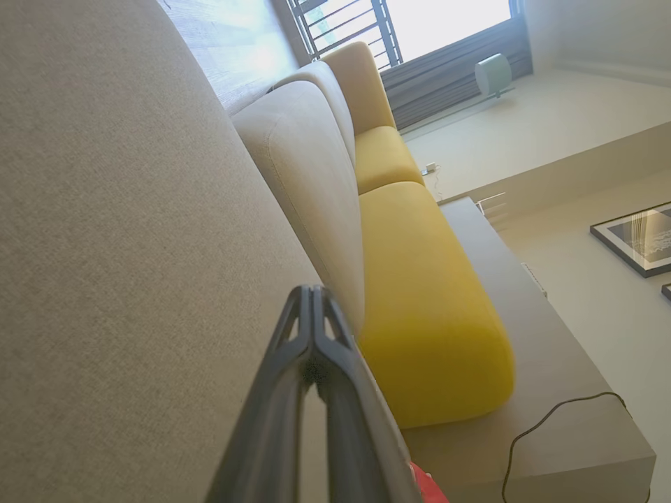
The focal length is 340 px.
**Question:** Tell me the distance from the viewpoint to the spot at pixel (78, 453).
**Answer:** 13.8cm

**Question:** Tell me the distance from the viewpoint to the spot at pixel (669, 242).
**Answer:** 149.7cm

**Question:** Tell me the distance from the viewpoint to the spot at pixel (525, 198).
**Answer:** 194.1cm

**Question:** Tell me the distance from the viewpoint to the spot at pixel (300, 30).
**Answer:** 296.0cm

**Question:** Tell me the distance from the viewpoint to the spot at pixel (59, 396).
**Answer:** 13.6cm

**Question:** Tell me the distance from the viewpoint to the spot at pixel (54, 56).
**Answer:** 17.8cm

